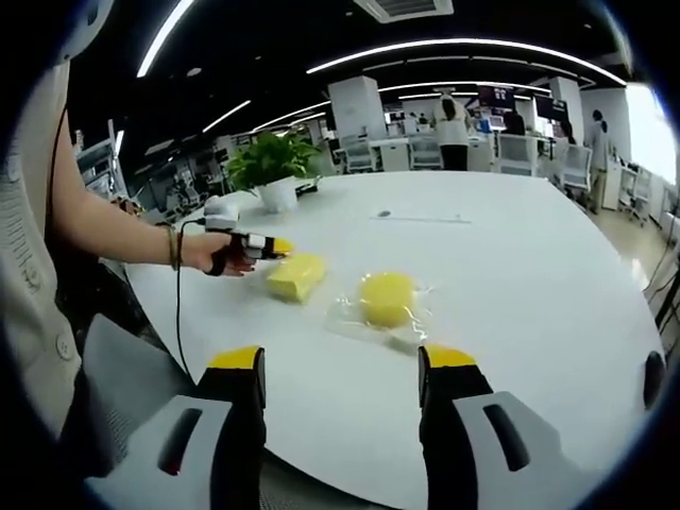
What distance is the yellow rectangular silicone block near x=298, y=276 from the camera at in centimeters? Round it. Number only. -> 37
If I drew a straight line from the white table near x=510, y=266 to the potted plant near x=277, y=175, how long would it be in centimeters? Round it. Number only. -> 78
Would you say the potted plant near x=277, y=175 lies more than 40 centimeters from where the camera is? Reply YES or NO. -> YES
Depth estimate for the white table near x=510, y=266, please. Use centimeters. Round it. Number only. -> 32
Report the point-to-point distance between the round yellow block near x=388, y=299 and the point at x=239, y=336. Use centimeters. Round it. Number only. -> 25
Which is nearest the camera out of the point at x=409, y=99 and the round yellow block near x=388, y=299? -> round yellow block near x=388, y=299
